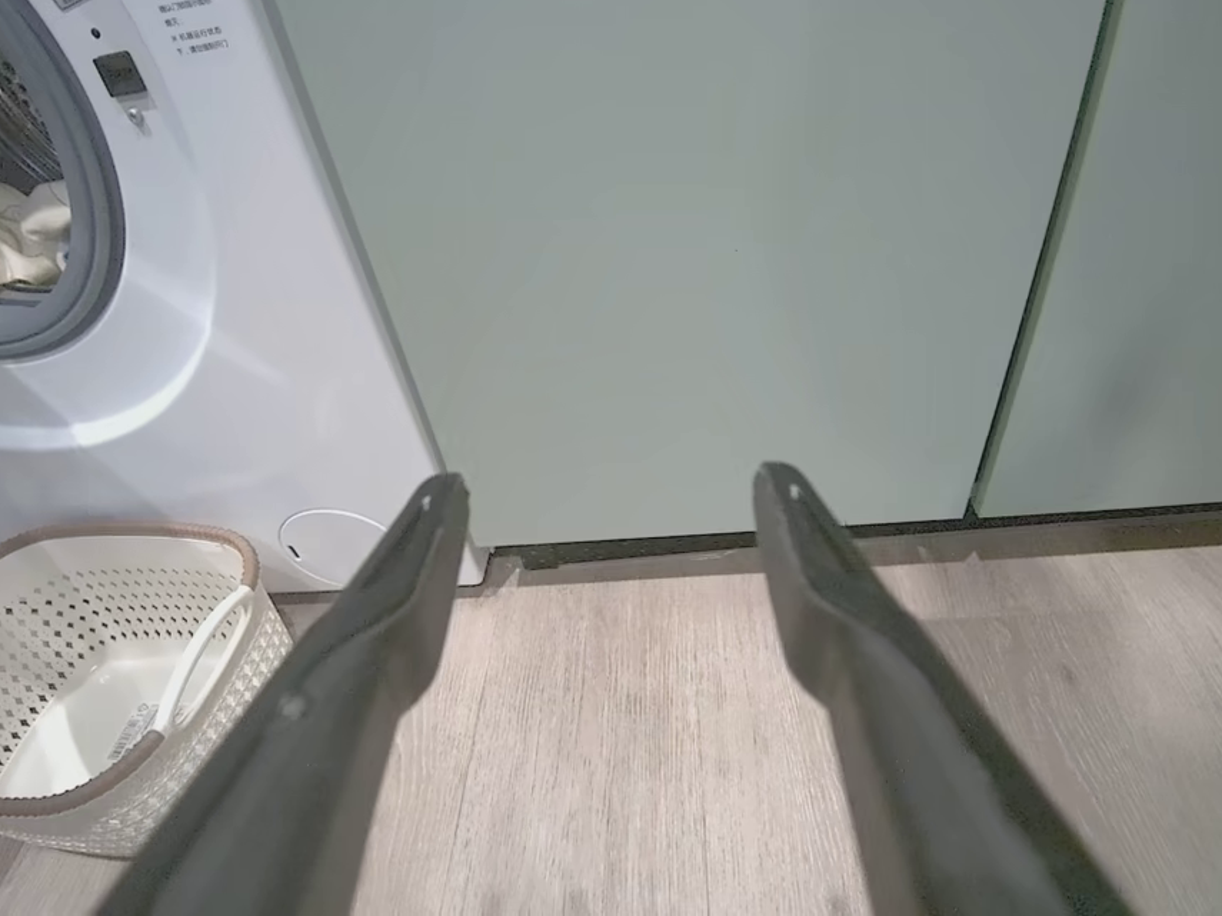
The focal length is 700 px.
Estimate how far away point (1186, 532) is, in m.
0.643
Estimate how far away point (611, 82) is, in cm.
36.3
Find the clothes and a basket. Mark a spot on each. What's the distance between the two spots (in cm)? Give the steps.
Clothes: at (9, 236), depth ≈ 55.1 cm
Basket: at (116, 533), depth ≈ 59.0 cm
Gap in the image plane ≈ 25.8 cm
Depth gap = 59.0 - 55.1 = 3.9 cm
Straight-line distance = sqrt(gap in the image plane^2 + depth gap^2) = sqrt(25.8^2 + 3.9^2) = 26.1 cm
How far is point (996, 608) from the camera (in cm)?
61.0
